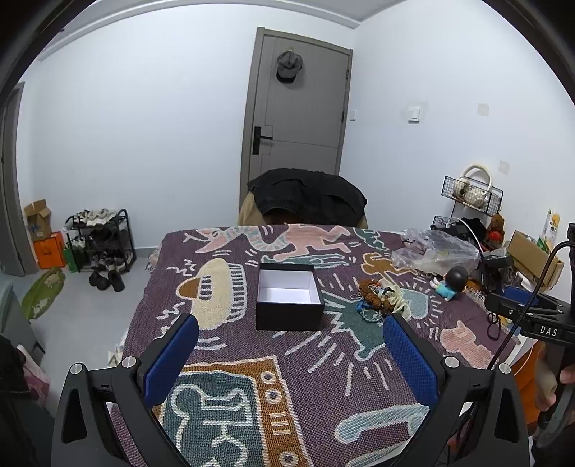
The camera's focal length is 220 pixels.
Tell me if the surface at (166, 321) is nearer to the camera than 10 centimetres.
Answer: no
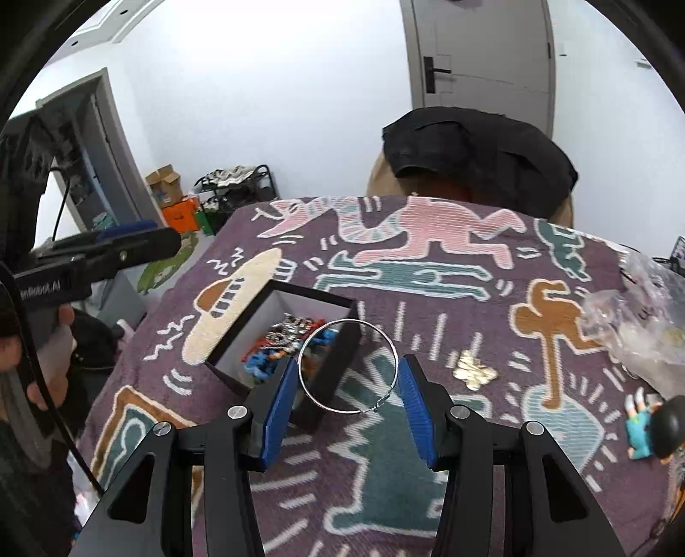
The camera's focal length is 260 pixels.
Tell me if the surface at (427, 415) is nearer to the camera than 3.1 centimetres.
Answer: no
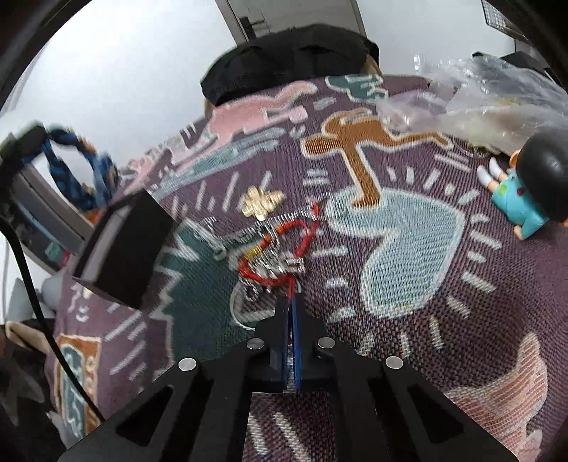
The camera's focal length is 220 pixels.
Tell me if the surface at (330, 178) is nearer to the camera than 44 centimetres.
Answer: yes
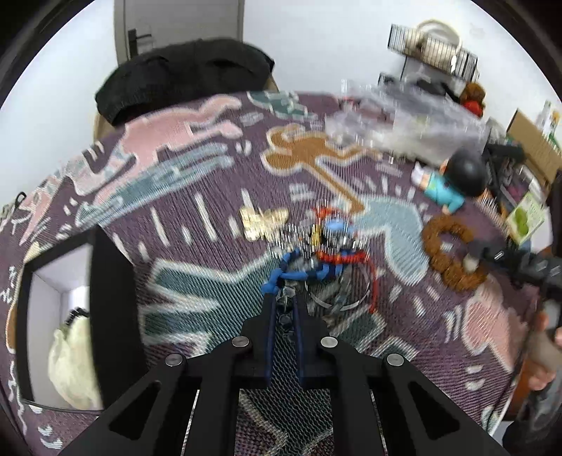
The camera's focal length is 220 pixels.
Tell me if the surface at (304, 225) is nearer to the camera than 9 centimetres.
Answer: no
